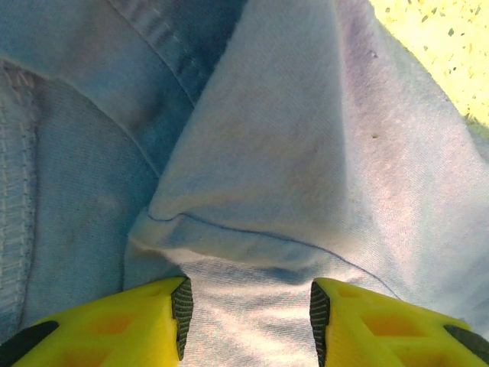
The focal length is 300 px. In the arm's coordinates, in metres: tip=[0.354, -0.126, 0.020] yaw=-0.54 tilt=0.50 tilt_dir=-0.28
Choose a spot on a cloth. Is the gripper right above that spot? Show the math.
Cloth: pixel (322, 158)
Spot straight below the gripper: (241, 282)
Gap right in the picture ≈ 0.027 m
Gap up in the picture ≈ 0.040 m
Picture right, in the arm's axes = (cos(yaw), sin(yaw)) = (cos(-0.54), sin(-0.54)) = (0.858, -0.514)
Picture up, in the arm's axes = (-sin(yaw), cos(yaw)) = (0.514, 0.858)
Move = gap right · picture right + gap up · picture up = 0.027 · (0.858, -0.514) + 0.040 · (0.514, 0.858) = (0.044, 0.020) m
Target = tip + move = (0.354, -0.126) + (0.044, 0.020) = (0.398, -0.106) m
Distance to move = √(0.044² + 0.020²) = 0.048 m
Lined up (within 0.02 m)? 0.048 ≥ 0.02, so no
